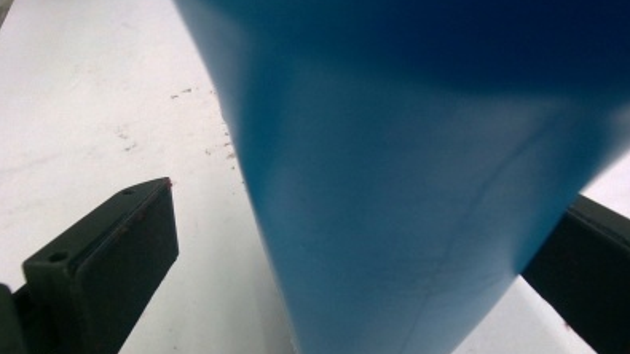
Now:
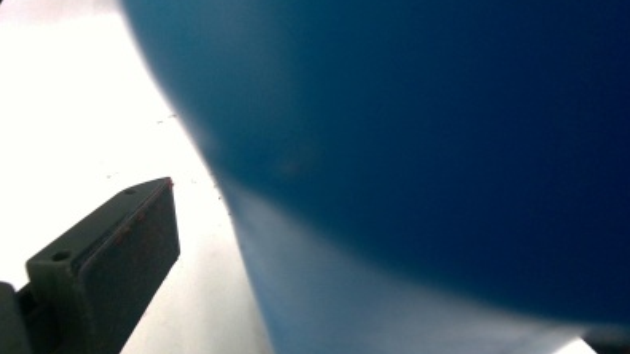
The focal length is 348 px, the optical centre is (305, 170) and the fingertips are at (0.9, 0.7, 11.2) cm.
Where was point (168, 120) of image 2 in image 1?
[182, 94]
